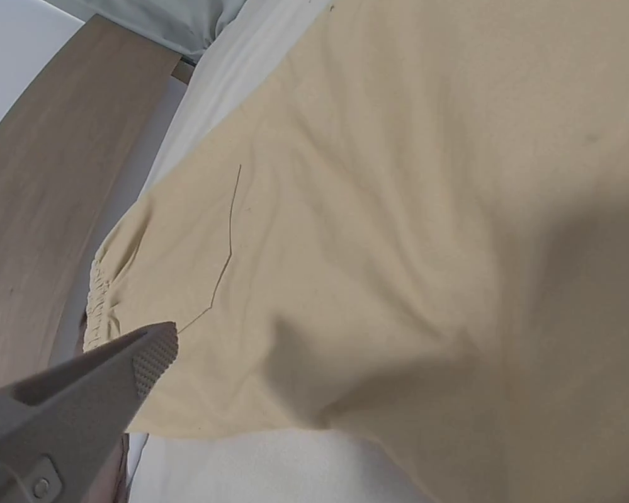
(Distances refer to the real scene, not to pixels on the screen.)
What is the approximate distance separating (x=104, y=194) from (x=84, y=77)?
1.388 ft

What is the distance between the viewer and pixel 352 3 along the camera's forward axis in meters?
0.153

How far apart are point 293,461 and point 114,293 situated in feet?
0.716

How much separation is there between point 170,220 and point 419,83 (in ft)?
0.733

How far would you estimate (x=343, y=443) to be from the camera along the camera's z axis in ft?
0.364

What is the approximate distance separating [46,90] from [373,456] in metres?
1.192

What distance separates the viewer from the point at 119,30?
926 millimetres

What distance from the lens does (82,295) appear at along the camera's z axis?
750 mm

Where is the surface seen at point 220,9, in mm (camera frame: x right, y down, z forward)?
(-347, -825, 911)

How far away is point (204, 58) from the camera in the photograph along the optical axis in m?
0.930

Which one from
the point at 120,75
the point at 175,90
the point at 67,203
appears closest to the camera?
the point at 67,203

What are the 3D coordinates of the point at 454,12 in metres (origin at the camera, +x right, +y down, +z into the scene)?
(0.055, -0.089, 0.096)

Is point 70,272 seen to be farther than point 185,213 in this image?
Yes

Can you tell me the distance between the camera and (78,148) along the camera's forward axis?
801 mm

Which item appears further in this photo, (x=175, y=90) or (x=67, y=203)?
(x=175, y=90)

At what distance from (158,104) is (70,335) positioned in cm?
77.5

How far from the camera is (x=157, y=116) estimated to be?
0.979 m

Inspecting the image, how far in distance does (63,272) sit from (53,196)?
207 mm

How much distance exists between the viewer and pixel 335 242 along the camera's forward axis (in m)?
0.114

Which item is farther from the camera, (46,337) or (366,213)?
(46,337)

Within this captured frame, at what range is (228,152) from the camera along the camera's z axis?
228 millimetres

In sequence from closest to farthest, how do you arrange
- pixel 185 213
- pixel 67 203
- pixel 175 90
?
pixel 185 213 < pixel 67 203 < pixel 175 90

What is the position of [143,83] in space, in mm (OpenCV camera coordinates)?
(-613, -553, 960)
